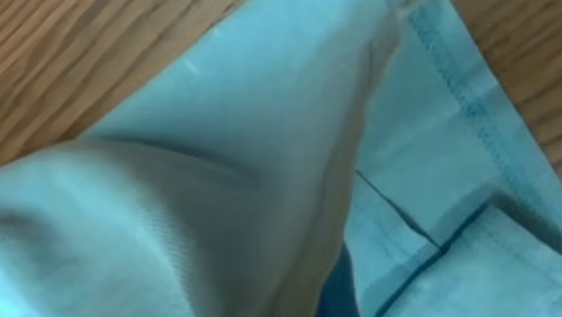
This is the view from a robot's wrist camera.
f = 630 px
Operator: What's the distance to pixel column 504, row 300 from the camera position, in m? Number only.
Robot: 0.236
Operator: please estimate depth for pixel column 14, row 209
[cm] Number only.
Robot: 24.7
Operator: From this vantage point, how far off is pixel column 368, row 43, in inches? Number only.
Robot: 8.8
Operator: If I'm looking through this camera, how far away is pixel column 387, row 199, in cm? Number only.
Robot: 24.0
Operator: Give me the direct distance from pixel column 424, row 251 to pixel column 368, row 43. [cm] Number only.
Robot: 8.1
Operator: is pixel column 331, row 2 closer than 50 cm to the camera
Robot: Yes
